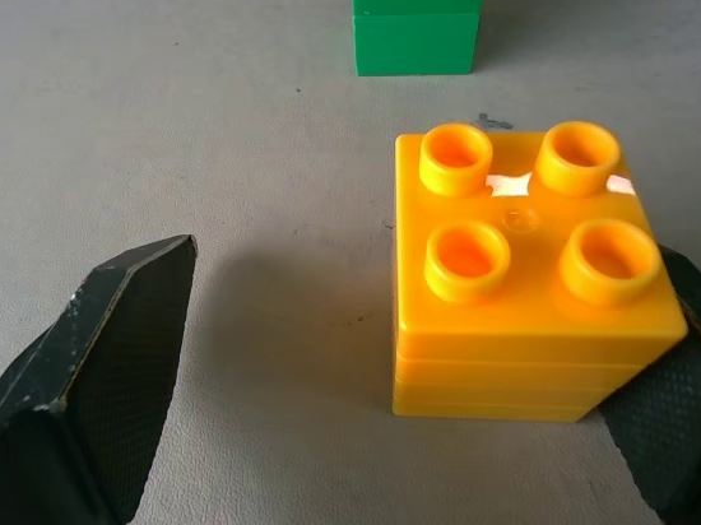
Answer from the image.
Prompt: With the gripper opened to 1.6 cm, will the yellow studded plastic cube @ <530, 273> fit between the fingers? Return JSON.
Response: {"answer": false}

